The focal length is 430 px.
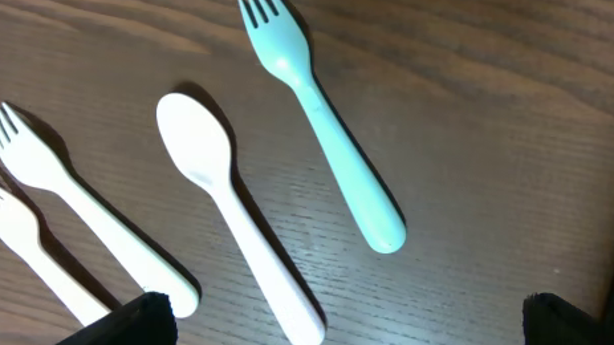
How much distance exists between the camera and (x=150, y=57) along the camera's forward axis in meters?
0.242

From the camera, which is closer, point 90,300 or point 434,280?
point 434,280

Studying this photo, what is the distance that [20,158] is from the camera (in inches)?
9.91

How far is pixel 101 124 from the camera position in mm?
251

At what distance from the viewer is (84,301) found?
26.2 cm

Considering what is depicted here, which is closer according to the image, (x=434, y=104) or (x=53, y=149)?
(x=434, y=104)

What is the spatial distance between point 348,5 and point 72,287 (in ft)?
0.733

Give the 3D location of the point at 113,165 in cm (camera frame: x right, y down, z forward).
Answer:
(-10.9, -0.4, 25.3)

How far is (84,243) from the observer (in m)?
0.263

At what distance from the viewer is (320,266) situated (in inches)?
9.65

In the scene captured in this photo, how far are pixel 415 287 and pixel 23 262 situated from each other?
23.2 cm

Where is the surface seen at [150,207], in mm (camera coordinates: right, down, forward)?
(-89, 20, 254)

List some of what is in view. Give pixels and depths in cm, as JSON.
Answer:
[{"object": "smaller white fork", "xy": [20, 243], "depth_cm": 26.3}, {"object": "white spoon", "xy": [236, 232], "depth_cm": 24.3}, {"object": "teal fork", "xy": [325, 143], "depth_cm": 23.0}, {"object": "wooden table", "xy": [509, 85], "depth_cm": 21.7}, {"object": "larger white fork", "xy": [86, 210], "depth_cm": 25.5}]

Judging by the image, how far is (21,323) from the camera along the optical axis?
27.6 cm

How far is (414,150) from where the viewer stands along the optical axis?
0.229 metres

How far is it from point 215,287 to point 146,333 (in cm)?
17.0

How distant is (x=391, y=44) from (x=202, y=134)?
0.112 m
